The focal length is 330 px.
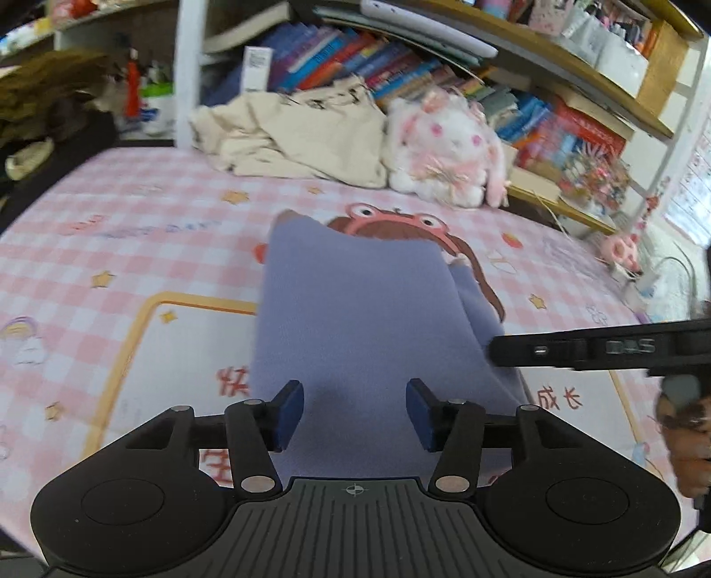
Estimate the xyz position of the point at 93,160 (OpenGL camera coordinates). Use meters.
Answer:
(-0.476, 0.267, -0.417)

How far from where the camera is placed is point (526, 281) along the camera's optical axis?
0.40m

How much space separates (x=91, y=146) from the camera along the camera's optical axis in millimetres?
408

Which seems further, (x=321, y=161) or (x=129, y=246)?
(x=321, y=161)

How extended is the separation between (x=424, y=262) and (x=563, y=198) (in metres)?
0.53

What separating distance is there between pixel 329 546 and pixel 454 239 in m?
0.42

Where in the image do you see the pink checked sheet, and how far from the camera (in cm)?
(146,231), 31.3 cm

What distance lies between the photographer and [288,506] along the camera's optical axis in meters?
0.05

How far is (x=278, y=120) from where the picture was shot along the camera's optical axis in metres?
0.44

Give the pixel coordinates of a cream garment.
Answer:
(294, 134)

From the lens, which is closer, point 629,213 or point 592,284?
point 592,284

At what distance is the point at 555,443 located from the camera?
74 mm

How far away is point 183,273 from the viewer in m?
0.28

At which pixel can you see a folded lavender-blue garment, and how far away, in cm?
[356, 311], 21.4 cm

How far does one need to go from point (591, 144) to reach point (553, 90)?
13.4 cm

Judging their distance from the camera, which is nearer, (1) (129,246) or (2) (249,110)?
(1) (129,246)

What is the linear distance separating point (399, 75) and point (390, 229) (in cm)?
30.7

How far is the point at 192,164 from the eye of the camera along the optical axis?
439 millimetres

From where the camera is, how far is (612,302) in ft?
1.40

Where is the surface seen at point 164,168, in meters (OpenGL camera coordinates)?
(-0.298, 0.215, -0.420)
